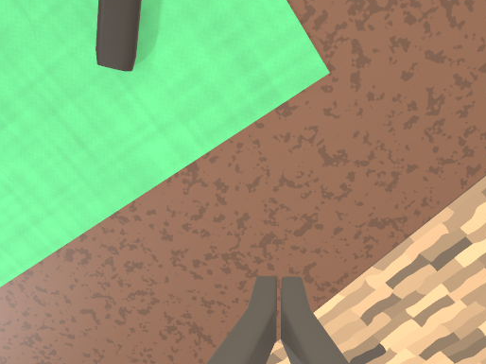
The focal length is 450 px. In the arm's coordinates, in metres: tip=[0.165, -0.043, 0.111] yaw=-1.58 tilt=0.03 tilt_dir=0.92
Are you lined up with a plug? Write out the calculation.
Plug: pixel (118, 19)
Where the gripper would land: (283, 207)
Error right in the picture ≈ -0.067 m
Error up in the picture ≈ 0.088 m
Picture right, in the arm's axes = (cos(yaw), sin(yaw)) = (cos(-1.58), sin(-1.58)) = (-0.009, -1.000)
Picture up, in the arm's axes = (-sin(yaw), cos(yaw)) = (1.000, -0.009)
Move = error right × picture right + error up × picture up = -0.067 × (-0.009, -1.000) + 0.088 × (1.000, -0.009) = (0.089, 0.066) m
Goal = tip + move = (0.165, -0.043) + (0.089, 0.066) = (0.254, 0.023) m
Length of the move = √(0.089² + 0.066²) = 0.111 m
Lined up (within 0.02 m)? 0.111 ≥ 0.02, so no
